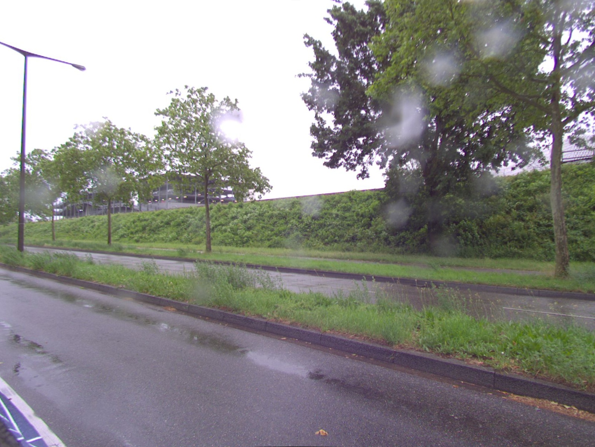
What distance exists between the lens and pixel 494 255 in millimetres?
21656

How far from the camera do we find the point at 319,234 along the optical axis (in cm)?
3264

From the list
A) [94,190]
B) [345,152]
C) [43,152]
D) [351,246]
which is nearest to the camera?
[345,152]

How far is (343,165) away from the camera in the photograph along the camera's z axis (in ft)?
85.6

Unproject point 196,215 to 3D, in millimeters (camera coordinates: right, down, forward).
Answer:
(-14348, -1125, 52834)

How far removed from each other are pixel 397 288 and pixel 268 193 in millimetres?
16016

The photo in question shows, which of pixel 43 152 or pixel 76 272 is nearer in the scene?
pixel 76 272

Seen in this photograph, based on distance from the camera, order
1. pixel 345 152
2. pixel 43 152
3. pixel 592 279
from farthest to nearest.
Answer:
pixel 43 152, pixel 345 152, pixel 592 279

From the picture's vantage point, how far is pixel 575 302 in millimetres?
9628

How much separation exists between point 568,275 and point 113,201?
3477cm

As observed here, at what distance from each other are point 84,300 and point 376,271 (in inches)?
376

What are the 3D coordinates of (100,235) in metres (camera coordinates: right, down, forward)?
(-33.83, 2.04, 63.94)

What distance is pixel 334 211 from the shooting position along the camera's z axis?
1408 inches

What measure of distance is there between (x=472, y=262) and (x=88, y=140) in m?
32.5

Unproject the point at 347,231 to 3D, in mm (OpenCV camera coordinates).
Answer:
(4335, 643, 32113)

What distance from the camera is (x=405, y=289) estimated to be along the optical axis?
1241 centimetres

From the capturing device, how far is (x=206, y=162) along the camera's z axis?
2131cm

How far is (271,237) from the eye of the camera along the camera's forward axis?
3702cm

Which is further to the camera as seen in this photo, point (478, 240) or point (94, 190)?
point (94, 190)

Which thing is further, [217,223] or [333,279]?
[217,223]

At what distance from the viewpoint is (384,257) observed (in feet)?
76.6

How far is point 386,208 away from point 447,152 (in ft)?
17.8

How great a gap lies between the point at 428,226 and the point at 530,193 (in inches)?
276
